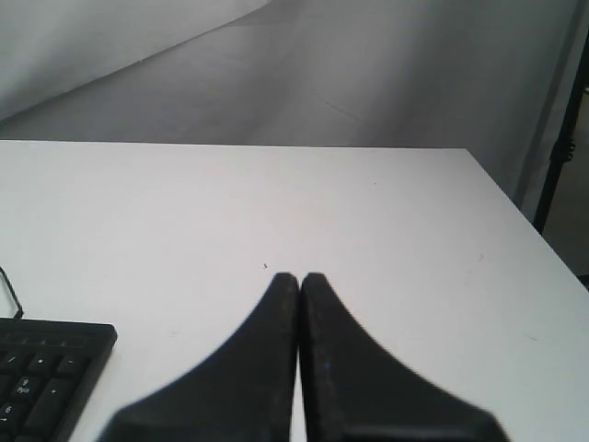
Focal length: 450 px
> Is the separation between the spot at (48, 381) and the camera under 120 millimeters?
no
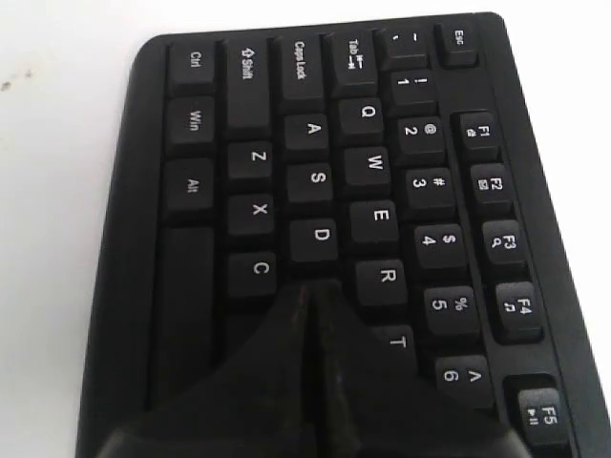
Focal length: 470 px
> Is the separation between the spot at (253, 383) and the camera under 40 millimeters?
no
